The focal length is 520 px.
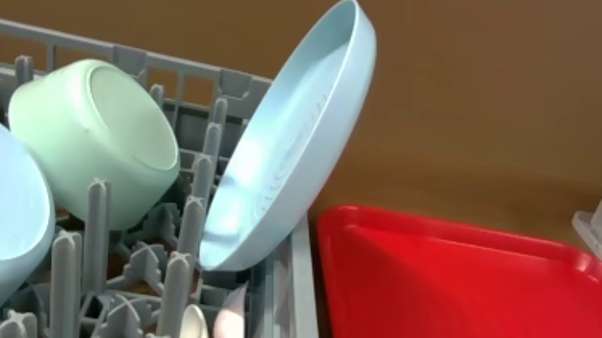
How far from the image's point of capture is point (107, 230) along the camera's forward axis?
28.7 centimetres

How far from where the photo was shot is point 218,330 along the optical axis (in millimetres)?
290

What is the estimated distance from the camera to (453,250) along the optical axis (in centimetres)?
48.6

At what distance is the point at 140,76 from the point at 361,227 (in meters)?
0.239

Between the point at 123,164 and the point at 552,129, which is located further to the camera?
the point at 552,129

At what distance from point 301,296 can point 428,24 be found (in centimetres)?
46.1

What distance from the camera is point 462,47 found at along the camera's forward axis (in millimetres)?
623

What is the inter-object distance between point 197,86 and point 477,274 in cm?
30.1

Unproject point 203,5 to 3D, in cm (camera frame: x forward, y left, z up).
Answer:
(56.4, 10.5, 17.4)

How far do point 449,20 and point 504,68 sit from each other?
0.097 m

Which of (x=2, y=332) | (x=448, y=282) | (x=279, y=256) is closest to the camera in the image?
(x=2, y=332)

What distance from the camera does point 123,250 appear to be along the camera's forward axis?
34.6 centimetres

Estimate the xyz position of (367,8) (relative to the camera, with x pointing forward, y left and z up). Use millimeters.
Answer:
(587, -73, 176)

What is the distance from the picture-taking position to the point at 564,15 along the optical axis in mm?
620

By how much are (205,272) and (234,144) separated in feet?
0.601

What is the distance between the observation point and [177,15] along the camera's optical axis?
565 mm

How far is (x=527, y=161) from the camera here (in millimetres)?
710

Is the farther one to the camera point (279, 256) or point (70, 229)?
point (70, 229)

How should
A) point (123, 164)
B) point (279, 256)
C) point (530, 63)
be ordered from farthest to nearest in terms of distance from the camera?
1. point (530, 63)
2. point (123, 164)
3. point (279, 256)

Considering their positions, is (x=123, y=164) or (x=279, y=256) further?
(x=123, y=164)

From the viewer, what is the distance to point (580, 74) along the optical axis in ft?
2.161

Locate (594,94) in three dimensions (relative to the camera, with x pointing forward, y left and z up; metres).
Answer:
(0.675, -0.373, 0.095)

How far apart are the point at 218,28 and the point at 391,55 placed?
0.661 ft
